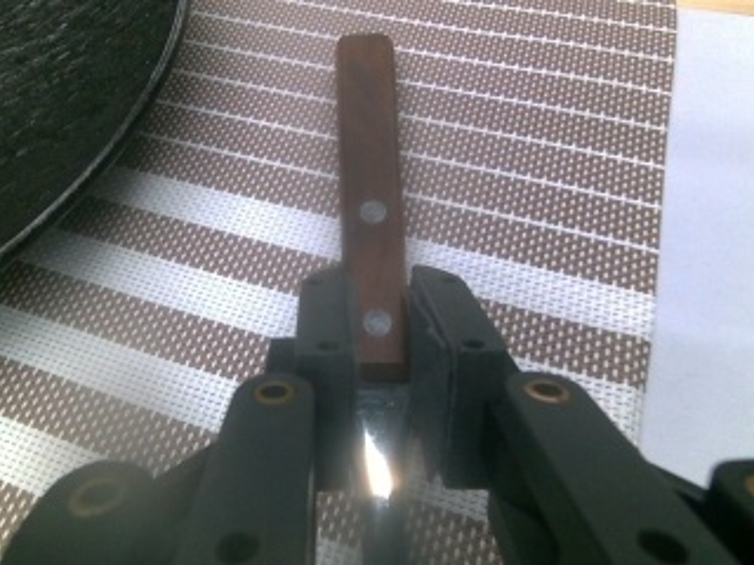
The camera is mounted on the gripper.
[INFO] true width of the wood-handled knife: 0.5 inches
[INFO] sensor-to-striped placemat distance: 5.0 inches
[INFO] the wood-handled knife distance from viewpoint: 4.1 inches
